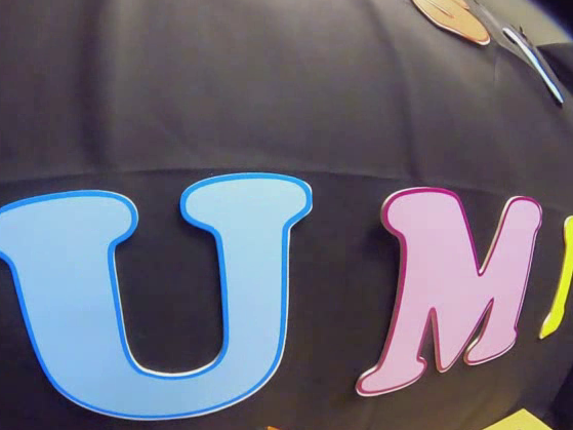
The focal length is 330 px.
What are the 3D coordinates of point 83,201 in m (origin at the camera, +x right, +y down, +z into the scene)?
(-0.187, -0.022, 0.267)

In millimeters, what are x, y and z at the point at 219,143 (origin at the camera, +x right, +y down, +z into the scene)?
(-61, -81, 312)

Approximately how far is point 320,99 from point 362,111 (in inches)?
2.10

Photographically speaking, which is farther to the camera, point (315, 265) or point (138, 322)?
point (315, 265)

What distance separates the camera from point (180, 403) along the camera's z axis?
304 mm

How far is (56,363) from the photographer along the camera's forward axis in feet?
0.829

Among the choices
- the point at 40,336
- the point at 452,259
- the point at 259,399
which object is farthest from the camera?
the point at 452,259

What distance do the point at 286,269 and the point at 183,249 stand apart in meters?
0.108

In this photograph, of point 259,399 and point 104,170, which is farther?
point 259,399

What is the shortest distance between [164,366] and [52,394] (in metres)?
0.155

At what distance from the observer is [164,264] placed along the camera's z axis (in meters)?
0.295

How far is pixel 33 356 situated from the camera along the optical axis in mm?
247

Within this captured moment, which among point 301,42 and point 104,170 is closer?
point 104,170

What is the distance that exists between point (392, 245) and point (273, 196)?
15.8 centimetres

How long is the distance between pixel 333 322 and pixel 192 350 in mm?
166

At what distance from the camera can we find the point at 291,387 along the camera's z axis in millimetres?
353

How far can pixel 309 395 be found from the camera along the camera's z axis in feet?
1.193

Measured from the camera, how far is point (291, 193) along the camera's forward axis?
1.100 ft

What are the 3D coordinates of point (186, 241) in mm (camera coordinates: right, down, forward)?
(-96, 28, 302)

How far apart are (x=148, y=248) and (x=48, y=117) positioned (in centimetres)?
18.8

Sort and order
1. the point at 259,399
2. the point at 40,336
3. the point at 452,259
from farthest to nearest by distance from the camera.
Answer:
the point at 452,259 > the point at 259,399 > the point at 40,336

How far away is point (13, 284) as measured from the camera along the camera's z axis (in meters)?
0.241

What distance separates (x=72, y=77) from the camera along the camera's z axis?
0.261 m
